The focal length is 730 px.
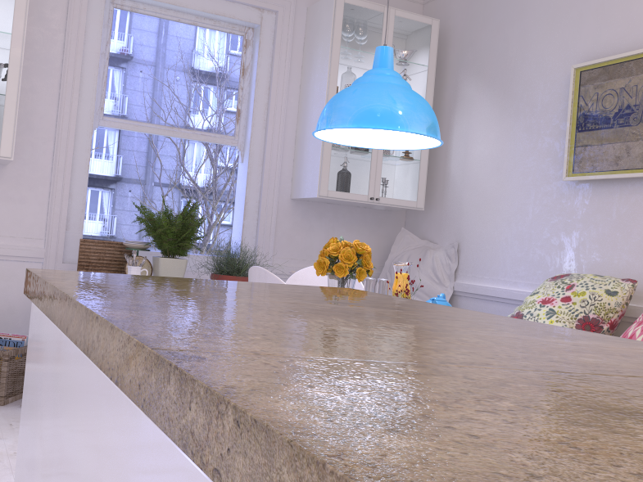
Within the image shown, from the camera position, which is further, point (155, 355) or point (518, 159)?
point (518, 159)

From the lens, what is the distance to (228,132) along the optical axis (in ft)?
15.9

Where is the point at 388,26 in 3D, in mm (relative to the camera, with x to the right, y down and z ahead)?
(440, -1410, 4760)

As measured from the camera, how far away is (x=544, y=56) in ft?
13.9

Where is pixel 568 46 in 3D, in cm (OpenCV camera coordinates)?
(137, -109, 409)

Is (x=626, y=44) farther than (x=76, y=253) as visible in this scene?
No

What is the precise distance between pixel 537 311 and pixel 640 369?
9.81 feet

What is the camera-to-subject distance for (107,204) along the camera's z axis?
24.9 feet

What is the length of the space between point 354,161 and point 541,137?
1.15 m

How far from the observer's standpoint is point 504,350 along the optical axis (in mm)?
685

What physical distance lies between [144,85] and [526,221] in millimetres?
2491

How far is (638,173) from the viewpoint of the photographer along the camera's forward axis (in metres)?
3.54

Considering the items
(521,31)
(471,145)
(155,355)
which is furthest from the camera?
(471,145)

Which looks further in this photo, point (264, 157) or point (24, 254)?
point (264, 157)

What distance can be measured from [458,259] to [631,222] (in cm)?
133

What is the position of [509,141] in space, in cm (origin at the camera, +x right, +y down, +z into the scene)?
(114, -61, 445)

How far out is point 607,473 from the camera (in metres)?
0.30

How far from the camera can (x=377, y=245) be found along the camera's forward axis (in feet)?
17.2

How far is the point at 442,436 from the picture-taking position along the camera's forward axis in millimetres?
334

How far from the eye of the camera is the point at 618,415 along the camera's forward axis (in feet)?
1.39

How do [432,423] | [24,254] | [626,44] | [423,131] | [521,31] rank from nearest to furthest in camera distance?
[432,423]
[423,131]
[626,44]
[24,254]
[521,31]

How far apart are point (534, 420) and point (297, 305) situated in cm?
61

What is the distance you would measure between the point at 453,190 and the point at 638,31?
61.7 inches
